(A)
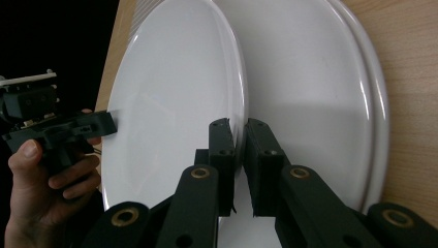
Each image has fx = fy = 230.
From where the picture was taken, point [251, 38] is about 0.144 metres away.
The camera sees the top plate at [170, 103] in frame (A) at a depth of 0.201 metres.
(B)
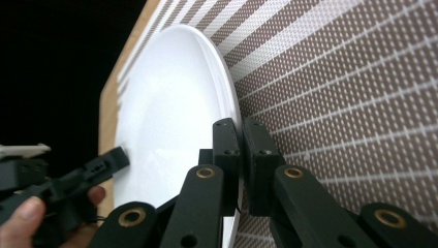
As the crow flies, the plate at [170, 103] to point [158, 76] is 0.031 metres.
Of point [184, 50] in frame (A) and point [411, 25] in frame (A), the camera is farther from point [184, 50] in frame (A).
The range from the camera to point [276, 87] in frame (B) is 0.114 metres.
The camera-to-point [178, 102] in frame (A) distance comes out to 0.194 metres.
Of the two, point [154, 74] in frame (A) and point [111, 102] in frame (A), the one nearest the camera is point [154, 74] in frame (A).
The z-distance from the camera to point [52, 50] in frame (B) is 0.903 metres.
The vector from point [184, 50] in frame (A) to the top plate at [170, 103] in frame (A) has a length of 0.048 metres.
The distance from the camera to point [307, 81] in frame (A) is 0.098 metres.
